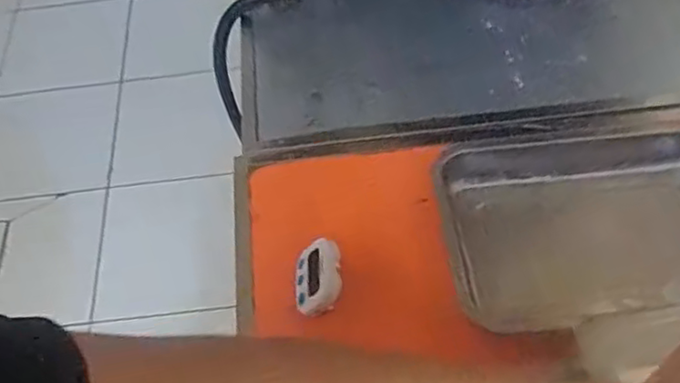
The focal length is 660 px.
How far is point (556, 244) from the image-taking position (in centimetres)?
71.4

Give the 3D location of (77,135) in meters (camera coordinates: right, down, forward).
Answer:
(-0.823, -0.176, 2.084)

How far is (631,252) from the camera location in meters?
0.703

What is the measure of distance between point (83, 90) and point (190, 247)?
588 mm

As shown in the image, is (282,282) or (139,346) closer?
(139,346)

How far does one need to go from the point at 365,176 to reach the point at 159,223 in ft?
4.196

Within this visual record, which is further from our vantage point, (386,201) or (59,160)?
(59,160)

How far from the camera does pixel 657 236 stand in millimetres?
700

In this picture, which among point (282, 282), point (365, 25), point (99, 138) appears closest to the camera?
point (282, 282)

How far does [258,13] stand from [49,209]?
1140 mm

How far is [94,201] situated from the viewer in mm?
1811

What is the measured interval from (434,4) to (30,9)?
71.45 inches

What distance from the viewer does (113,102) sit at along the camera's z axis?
1.983 meters

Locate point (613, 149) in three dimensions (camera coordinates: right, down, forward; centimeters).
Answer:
(29.2, -4.5, 70.8)

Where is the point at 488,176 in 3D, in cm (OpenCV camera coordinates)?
(15.8, -1.6, 70.7)

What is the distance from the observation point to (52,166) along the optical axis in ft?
7.038

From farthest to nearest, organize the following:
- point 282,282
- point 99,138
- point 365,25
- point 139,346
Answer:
point 99,138, point 365,25, point 282,282, point 139,346

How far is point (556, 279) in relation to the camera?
2.324ft

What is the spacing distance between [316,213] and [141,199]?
4.042ft

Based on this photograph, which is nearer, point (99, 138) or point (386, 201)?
point (386, 201)

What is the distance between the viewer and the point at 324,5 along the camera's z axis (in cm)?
90.9

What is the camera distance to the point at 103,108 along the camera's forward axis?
6.571 feet

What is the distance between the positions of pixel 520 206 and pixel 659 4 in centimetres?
42.5
